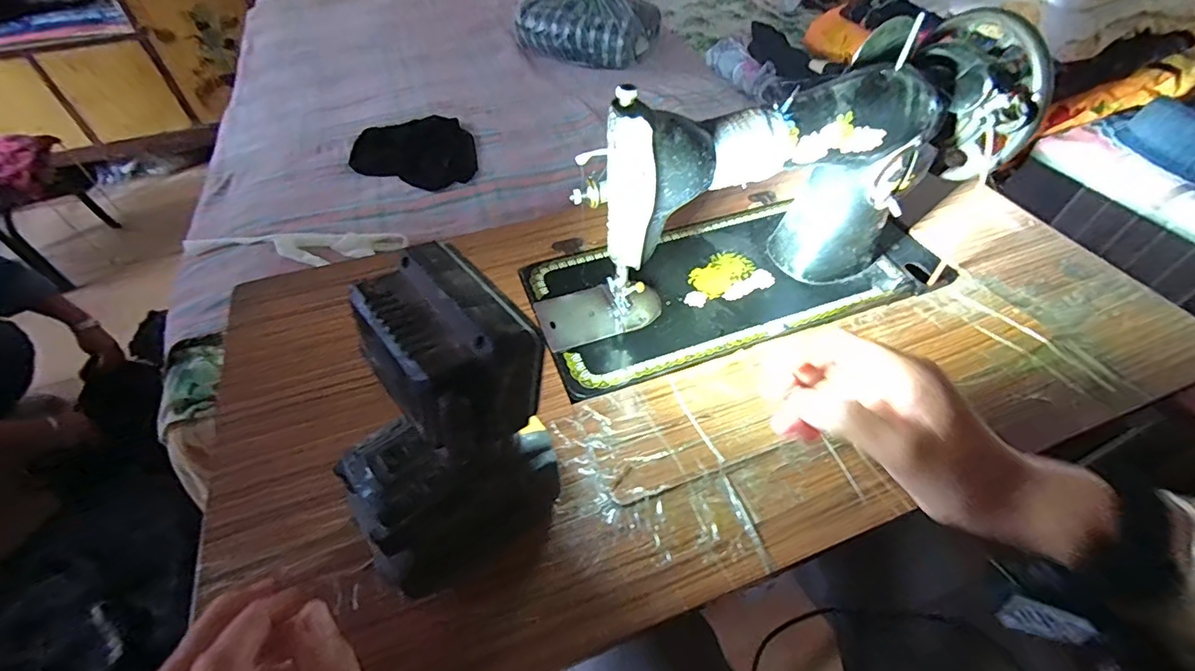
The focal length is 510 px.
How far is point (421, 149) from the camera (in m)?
0.874
